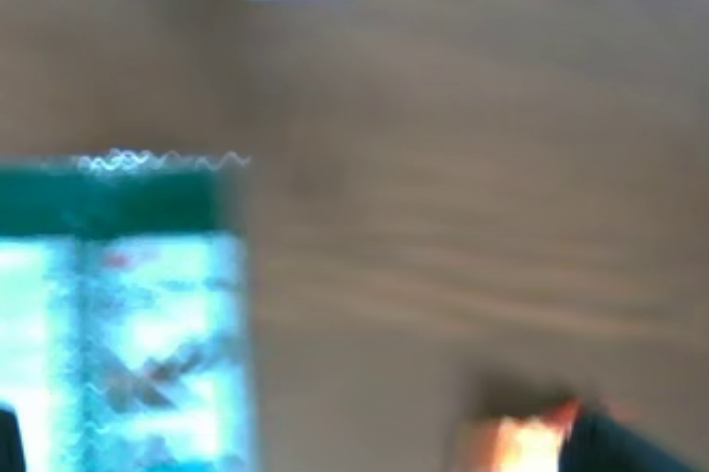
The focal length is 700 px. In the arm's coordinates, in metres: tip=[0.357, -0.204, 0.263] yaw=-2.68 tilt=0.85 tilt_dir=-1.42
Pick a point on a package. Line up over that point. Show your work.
Package: at (89, 273)
Where the gripper would land: (96, 443)
Gap right in the image: about -0.011 m
Gap up in the image: about 0.081 m
Image right, in the arm's axes = (cos(yaw), sin(yaw)) = (cos(-2.68), sin(-2.68)) = (-0.895, -0.445)
Image up, in the arm's axes = (-sin(yaw), cos(yaw)) = (0.445, -0.895)
Move = gap right * image right + gap up * image up = -0.011 * (-0.895, -0.445) + 0.081 * (0.445, -0.895) = (0.046, -0.068) m
Goal = tip + move = (0.357, -0.204) + (0.046, -0.068) = (0.403, -0.272) m
Distance to move = sqrt(0.046^2 + (-0.068)^2) = 0.082 m
Lined up before the move (within 0.02 m)? 0.082 >= 0.02, so no
